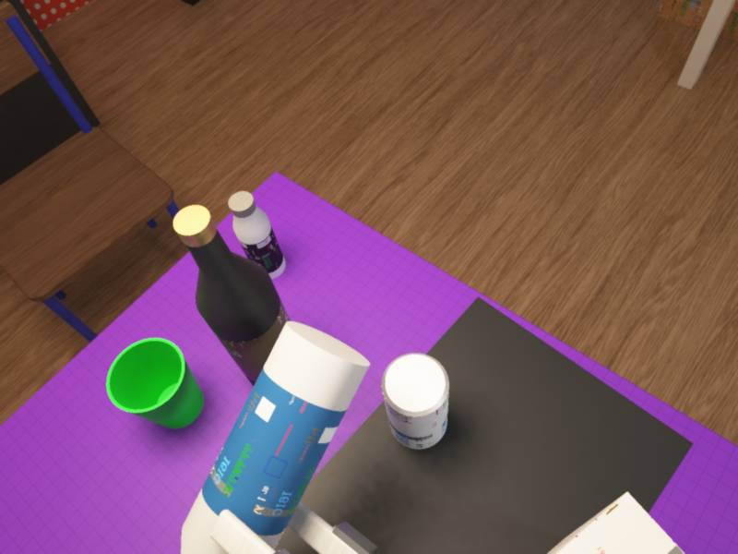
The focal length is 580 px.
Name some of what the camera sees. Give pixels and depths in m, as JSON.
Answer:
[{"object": "cup", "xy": [153, 382], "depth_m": 0.696}, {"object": "bottle", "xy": [255, 234], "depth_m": 0.707}, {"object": "can", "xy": [416, 400], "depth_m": 0.555}]

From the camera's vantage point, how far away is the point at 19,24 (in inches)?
54.47

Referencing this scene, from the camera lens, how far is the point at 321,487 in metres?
0.64

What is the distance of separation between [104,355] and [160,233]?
1.37 meters

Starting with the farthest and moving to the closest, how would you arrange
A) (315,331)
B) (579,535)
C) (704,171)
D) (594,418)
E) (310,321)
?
1. (704,171)
2. (310,321)
3. (594,418)
4. (315,331)
5. (579,535)

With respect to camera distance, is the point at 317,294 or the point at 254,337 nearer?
the point at 254,337

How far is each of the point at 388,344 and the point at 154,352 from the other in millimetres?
277

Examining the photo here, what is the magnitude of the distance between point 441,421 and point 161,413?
0.980 feet

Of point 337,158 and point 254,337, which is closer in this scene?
point 254,337

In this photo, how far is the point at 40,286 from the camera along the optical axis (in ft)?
4.58

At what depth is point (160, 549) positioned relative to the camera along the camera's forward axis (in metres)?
0.62

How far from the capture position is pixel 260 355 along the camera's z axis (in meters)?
0.61

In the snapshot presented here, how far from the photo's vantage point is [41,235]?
4.862 feet

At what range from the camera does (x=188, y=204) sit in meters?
2.10

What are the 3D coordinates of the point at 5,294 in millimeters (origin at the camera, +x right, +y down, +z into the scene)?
(-1233, 58, 1969)

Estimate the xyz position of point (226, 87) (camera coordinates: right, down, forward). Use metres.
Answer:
(-0.595, -0.791, 2.420)

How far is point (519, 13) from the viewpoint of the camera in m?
2.49

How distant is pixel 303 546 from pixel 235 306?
0.896 feet
